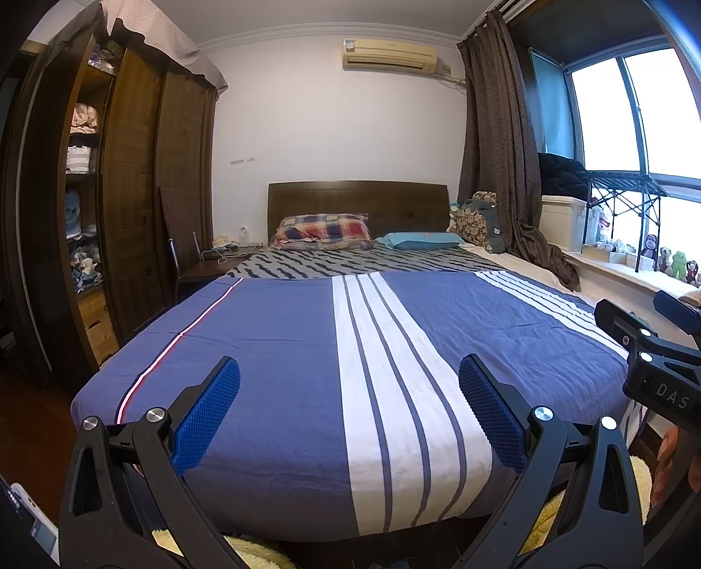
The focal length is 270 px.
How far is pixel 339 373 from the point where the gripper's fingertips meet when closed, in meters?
0.354

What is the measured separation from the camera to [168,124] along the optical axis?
1233mm

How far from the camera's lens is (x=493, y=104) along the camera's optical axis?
4.723 ft

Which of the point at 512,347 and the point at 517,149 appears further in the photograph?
the point at 517,149

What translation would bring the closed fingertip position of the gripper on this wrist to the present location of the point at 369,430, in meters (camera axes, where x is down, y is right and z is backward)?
(0.164, 0.024, -0.192)

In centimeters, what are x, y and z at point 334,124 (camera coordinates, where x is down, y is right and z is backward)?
(-129.2, -13.6, -194.2)

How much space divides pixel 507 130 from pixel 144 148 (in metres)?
2.263

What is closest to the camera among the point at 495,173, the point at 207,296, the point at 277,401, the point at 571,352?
the point at 277,401

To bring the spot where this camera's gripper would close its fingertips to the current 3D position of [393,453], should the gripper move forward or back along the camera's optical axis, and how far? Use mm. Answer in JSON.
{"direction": "forward", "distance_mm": 162}

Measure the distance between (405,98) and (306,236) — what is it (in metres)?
1.487

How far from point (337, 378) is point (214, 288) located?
709mm

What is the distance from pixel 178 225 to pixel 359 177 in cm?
142.0

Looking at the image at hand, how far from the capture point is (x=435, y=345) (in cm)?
53.6

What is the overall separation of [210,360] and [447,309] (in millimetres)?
623

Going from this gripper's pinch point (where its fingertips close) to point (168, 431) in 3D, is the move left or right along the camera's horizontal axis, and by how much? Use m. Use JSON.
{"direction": "left", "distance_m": 0.056}

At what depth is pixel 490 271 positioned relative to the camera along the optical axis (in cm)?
120.4

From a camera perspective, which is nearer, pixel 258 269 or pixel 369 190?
pixel 258 269

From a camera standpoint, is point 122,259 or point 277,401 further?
point 122,259

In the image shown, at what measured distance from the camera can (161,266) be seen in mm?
1398

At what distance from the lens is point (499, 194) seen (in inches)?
62.96

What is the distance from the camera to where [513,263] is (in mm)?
1334

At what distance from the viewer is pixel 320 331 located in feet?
2.057

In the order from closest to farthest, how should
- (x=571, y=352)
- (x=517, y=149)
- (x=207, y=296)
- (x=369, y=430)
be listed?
1. (x=369, y=430)
2. (x=571, y=352)
3. (x=207, y=296)
4. (x=517, y=149)

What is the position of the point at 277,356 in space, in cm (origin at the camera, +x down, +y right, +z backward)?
(14.8, -14.6, -51.0)

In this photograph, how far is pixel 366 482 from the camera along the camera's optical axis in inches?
10.69

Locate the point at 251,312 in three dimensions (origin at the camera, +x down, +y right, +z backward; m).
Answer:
(0.086, -0.286, -0.731)

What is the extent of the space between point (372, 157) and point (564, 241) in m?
1.564
